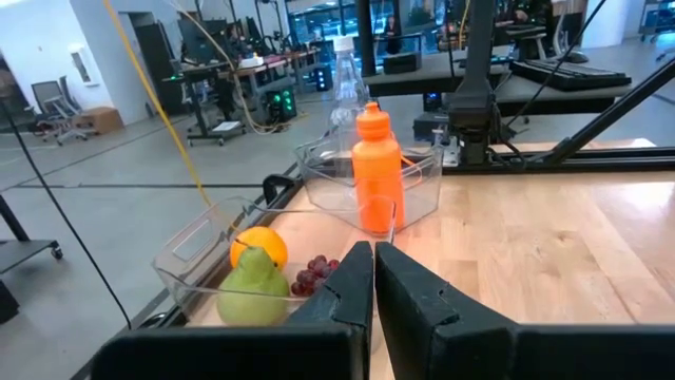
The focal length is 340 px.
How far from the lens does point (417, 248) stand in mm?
490

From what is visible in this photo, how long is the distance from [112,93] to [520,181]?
20.607 feet

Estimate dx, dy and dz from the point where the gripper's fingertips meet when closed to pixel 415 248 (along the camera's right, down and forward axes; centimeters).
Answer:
(9.7, 6.0, 38.1)

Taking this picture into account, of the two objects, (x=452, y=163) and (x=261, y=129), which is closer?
(x=452, y=163)

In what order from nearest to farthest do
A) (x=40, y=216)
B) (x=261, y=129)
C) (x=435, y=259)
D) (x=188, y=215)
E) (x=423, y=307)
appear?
(x=423, y=307) < (x=435, y=259) < (x=188, y=215) < (x=40, y=216) < (x=261, y=129)

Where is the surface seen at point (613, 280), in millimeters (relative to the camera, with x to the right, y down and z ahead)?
(309, 98, 382)

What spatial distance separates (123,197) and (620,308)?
3524 millimetres

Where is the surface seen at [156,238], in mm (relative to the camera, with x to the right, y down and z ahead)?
(-1257, 303, 2324)

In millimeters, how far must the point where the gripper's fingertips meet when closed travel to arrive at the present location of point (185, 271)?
369

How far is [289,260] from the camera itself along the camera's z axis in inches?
19.96

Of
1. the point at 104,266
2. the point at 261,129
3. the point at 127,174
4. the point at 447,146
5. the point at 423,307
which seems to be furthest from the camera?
the point at 261,129

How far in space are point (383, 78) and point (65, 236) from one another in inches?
106.32

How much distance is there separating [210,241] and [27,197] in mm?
4140

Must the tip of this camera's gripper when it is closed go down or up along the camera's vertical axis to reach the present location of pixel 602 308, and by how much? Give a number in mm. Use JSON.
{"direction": "down", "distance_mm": 100}

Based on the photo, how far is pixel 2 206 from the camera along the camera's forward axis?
6.979 feet

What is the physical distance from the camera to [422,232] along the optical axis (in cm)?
52.4

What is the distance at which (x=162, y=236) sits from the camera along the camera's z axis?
2330mm

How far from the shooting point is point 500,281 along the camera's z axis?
0.407 meters

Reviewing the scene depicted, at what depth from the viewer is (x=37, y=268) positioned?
217.3 cm

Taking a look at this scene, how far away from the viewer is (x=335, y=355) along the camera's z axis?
0.117 ft

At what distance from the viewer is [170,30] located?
468.2 centimetres

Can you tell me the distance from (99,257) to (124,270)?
334mm

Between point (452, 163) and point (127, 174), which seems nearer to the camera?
point (452, 163)

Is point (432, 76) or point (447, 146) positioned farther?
point (432, 76)

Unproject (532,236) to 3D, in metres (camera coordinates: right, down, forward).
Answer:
(0.268, 0.060, 0.475)

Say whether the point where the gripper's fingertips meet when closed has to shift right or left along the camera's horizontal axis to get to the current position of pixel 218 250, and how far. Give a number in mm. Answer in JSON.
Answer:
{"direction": "left", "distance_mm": 181}

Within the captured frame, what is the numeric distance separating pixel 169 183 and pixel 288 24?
10.828 feet
